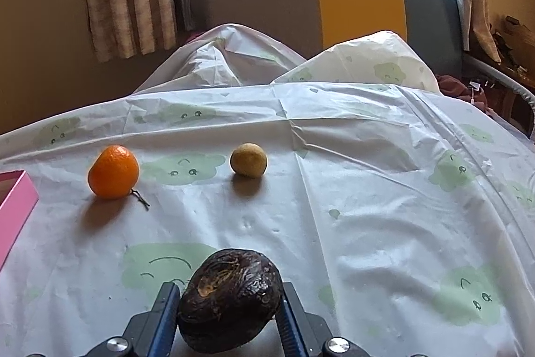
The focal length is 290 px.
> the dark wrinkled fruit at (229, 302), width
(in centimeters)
Roughly 4.7 centimeters.
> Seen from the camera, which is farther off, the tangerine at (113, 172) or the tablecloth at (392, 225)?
That's the tangerine.
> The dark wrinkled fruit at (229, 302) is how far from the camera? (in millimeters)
Its depth is about 97 millimeters.
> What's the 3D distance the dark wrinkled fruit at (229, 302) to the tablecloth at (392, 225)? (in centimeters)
Just about 12.6 centimeters.
